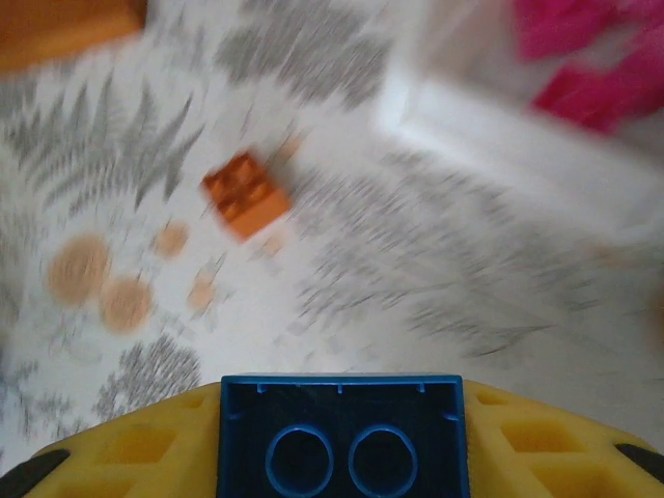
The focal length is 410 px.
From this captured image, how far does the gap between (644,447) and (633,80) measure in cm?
15.7

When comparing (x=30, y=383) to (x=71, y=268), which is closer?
(x=30, y=383)

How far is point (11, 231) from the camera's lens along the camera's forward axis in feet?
0.80

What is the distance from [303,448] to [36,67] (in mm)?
349

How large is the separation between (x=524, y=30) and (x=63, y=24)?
296 millimetres

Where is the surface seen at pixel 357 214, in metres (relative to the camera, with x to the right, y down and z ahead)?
(0.011, -0.017, 0.195)

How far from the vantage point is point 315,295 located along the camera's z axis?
0.18 m

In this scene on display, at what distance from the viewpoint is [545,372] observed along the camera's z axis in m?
0.15

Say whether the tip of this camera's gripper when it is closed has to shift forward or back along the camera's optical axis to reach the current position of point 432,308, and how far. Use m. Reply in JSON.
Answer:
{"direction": "forward", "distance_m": 0.078}

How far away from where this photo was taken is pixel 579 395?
0.15 metres

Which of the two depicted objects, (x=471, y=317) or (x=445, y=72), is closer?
(x=471, y=317)

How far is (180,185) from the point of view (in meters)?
0.23

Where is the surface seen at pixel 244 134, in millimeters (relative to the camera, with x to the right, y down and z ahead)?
(-51, -65, 228)

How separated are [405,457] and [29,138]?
1.030ft

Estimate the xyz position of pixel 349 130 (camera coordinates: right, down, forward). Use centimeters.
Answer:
(0.7, -6.2, 21.3)

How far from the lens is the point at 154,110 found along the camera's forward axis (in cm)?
25.2

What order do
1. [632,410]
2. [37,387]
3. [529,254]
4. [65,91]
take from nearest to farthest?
1. [632,410]
2. [529,254]
3. [37,387]
4. [65,91]

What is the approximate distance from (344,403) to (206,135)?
19.8 centimetres

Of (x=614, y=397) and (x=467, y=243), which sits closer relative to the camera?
(x=614, y=397)

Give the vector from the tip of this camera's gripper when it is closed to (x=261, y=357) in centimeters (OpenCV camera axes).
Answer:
(-3.4, 1.3, 8.7)

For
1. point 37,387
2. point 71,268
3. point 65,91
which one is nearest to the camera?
point 37,387

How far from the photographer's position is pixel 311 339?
0.585 feet

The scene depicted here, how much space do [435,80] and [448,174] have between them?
0.05 metres

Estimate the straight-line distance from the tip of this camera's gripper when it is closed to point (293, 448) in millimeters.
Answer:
19

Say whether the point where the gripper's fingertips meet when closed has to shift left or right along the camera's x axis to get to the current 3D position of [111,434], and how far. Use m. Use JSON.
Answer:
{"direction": "left", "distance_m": 0.039}

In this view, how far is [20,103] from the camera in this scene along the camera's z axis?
285 mm

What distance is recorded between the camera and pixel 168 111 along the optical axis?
0.25 m
